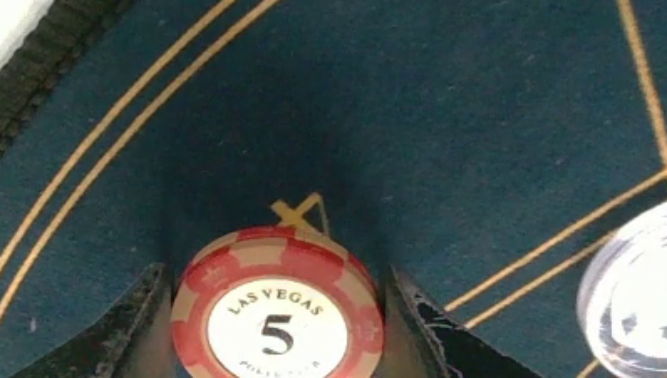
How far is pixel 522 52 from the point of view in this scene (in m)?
0.133

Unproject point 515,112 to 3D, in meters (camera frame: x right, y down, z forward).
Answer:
(0.034, -0.014, 0.139)

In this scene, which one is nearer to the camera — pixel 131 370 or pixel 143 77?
pixel 131 370

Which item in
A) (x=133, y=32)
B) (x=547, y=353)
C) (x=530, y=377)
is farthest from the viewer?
(x=547, y=353)

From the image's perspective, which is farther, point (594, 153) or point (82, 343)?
point (594, 153)

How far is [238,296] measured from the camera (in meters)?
0.126

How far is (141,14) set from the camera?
0.126 metres

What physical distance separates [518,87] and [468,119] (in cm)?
1.1

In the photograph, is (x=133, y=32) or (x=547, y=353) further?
(x=547, y=353)

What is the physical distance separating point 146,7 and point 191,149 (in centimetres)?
2.8

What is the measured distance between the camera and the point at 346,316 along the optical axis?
5.06 inches

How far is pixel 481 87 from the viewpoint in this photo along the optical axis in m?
0.136

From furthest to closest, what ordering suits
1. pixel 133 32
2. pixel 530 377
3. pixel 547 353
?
pixel 547 353 → pixel 133 32 → pixel 530 377

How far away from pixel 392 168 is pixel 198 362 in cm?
5.3

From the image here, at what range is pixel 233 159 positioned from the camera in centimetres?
14.1

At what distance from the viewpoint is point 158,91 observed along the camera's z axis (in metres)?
0.133

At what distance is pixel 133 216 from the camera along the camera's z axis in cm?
14.6

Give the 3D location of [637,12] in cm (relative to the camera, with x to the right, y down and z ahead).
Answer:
(5.4, -3.1, 13.0)

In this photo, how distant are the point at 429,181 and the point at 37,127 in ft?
0.253

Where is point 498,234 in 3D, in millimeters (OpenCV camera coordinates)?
(34, 10, 152)

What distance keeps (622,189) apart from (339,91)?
61mm

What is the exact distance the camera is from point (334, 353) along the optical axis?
0.433 ft

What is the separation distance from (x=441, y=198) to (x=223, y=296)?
49 millimetres
